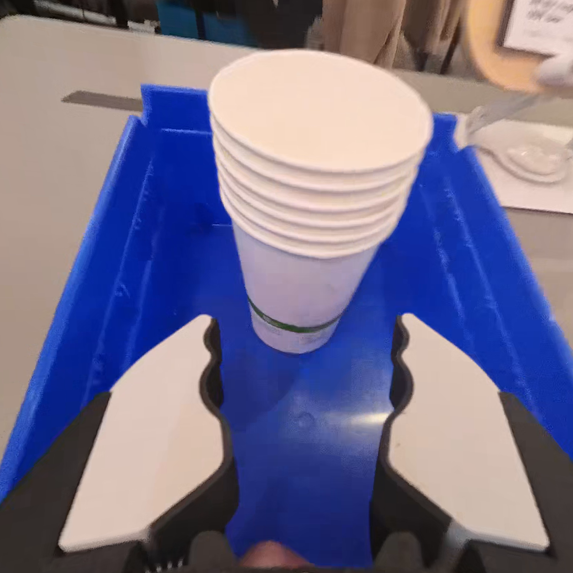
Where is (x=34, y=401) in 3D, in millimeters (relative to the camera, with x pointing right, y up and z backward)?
(-86, -41, -127)

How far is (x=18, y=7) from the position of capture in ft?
7.377

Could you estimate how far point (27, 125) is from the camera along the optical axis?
15.84 inches

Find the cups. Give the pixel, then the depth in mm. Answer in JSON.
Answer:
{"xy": [311, 190], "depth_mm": 142}

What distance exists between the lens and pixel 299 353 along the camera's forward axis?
25.6 cm

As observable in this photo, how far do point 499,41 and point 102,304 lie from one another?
302 millimetres

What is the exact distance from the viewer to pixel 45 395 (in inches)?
5.15

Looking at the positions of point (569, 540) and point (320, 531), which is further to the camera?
point (320, 531)

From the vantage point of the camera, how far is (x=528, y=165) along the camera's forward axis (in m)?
0.413

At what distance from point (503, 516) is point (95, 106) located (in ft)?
1.624

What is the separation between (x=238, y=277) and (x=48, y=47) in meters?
0.414

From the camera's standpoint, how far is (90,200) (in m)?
0.343

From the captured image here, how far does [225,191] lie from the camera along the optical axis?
173 mm

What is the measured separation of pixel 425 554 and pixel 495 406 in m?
0.037

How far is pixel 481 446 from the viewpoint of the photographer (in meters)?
0.068

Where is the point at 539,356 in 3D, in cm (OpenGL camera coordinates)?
(12.0, -3.4, -16.2)
